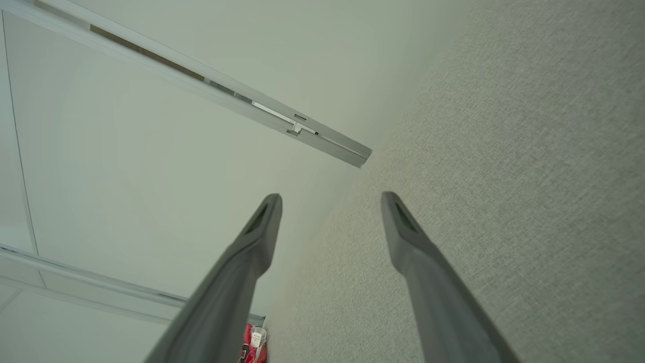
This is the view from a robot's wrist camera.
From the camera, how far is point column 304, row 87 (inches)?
Approx. 26.6 inches

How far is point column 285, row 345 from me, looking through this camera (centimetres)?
Approx. 45.6 centimetres

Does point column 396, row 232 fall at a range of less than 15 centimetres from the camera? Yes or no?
Yes

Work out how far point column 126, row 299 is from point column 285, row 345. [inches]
Approx. 42.3 inches

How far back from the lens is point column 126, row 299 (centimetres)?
Approx. 110.1 centimetres

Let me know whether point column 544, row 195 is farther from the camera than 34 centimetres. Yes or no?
No

